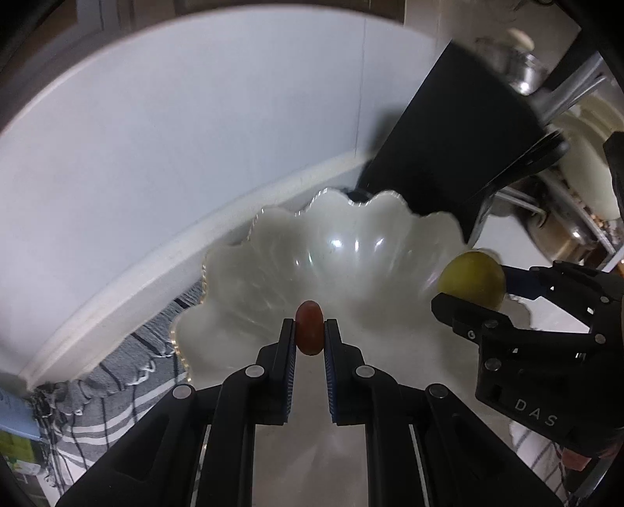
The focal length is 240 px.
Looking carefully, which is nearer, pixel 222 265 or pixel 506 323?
pixel 506 323

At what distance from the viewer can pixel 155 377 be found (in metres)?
0.18

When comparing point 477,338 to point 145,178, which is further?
point 145,178

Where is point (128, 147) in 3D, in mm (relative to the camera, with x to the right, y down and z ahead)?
(-132, -86, 123)

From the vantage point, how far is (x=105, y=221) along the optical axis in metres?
0.14

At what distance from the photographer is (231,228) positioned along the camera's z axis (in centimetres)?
23.3

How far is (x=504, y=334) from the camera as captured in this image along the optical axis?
77mm

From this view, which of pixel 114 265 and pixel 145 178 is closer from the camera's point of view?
pixel 145 178

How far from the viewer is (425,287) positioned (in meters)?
0.22

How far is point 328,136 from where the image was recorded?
25.1cm

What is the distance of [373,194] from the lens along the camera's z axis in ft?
0.96

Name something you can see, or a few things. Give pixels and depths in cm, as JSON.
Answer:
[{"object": "white scalloped bowl", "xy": [332, 257], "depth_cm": 23.0}, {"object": "grey striped cloth", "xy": [129, 367], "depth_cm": 18.3}, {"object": "black box-shaped appliance", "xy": [449, 144], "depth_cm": 17.0}, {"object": "white wall", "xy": [176, 137], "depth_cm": 14.5}, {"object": "small reddish-brown fruit", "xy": [309, 328], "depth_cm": 11.1}]

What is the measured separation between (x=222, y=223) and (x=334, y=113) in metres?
0.17

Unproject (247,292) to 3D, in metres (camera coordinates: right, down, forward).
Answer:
(-0.052, 0.023, 0.195)

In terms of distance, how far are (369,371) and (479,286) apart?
0.09 m

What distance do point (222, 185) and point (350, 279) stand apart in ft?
0.51

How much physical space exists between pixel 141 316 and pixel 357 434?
23.8 cm

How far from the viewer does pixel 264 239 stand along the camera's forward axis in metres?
0.20
